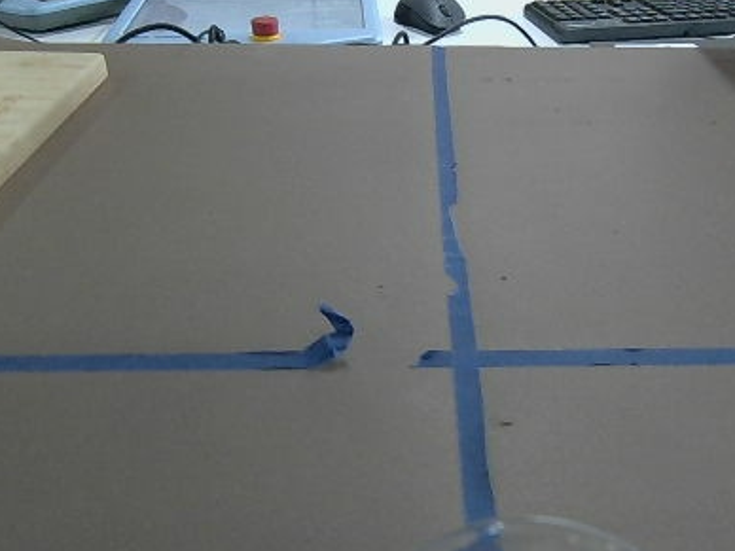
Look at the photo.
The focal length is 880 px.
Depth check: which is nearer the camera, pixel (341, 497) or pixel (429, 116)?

Pixel (341, 497)

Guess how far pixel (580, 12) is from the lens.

106.4 cm

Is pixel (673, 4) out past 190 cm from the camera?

No

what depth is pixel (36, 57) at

60.3 cm

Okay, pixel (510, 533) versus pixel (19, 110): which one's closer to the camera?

Pixel (510, 533)

